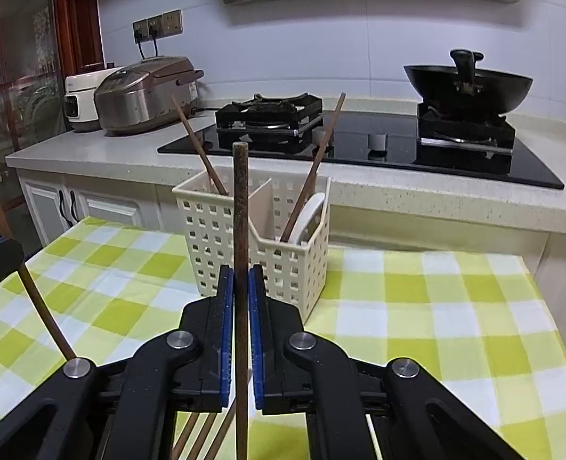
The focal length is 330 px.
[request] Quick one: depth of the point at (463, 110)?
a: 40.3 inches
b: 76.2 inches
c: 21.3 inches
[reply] c
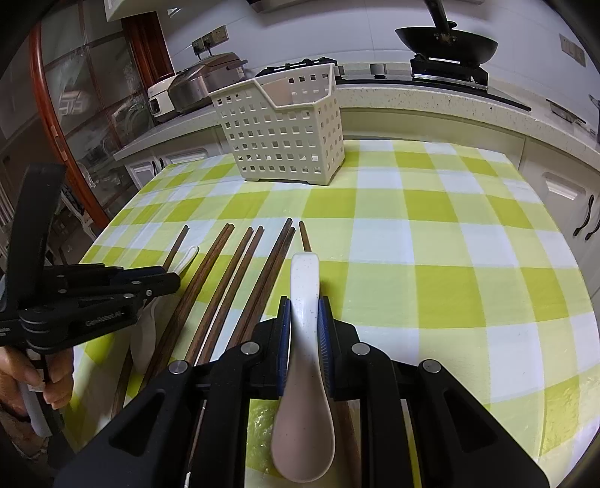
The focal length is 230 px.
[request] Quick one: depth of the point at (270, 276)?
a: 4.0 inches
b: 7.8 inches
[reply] b
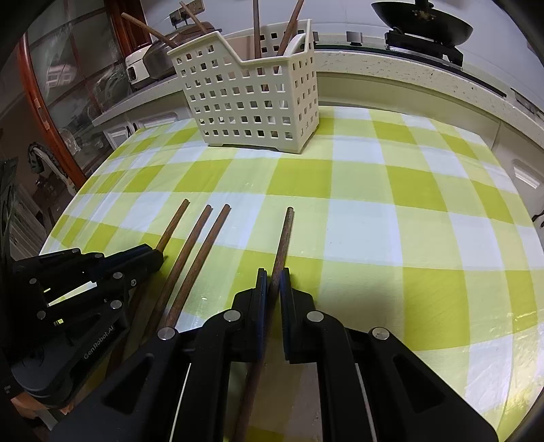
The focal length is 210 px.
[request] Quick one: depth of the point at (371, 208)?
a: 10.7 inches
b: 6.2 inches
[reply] b
